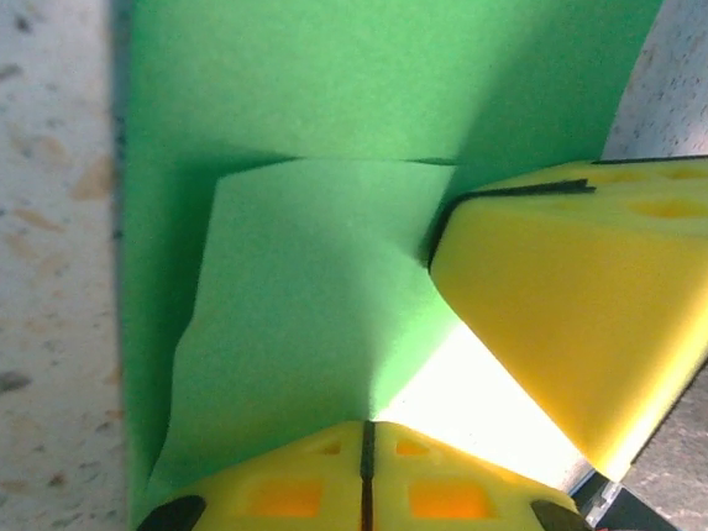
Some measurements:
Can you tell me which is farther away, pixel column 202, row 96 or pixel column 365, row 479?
Pixel column 365, row 479.
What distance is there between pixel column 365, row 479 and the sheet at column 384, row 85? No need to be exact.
5 cm.
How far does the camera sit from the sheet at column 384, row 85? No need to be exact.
6 cm.
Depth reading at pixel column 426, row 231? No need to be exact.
8 cm.
